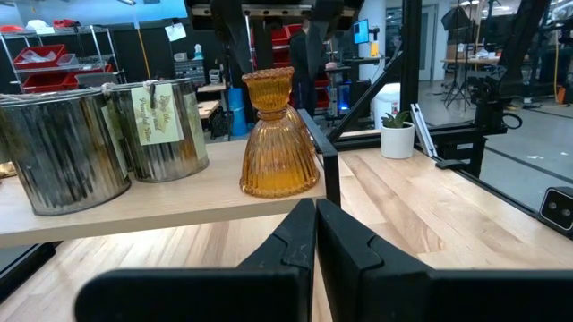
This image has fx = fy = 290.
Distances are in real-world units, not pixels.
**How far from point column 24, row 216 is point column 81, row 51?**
Close to 3.760 meters.

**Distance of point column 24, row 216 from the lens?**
Estimated at 0.234 meters.

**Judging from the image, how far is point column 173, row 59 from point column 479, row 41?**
About 3.628 meters, straight-line.

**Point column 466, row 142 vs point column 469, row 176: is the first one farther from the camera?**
Yep.

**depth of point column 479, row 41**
That's 3.442 meters.

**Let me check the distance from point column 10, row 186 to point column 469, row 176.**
They're about 0.703 meters apart.

